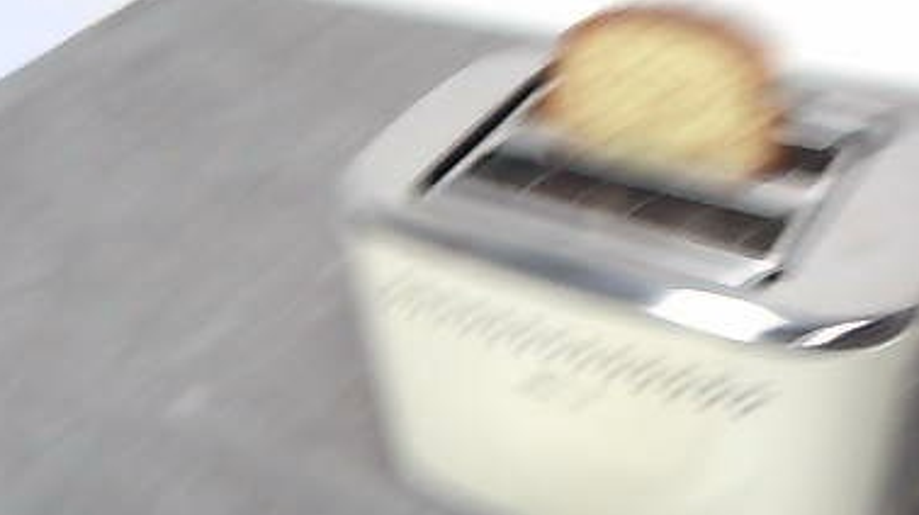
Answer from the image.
the dome-topped slice width (real) (cm): 6.7
the dome-topped slice maximum length (cm): 10.4
distance from the dome-topped slice seen at [662, 86] to the toaster seen at [662, 368] (cm): 12.7
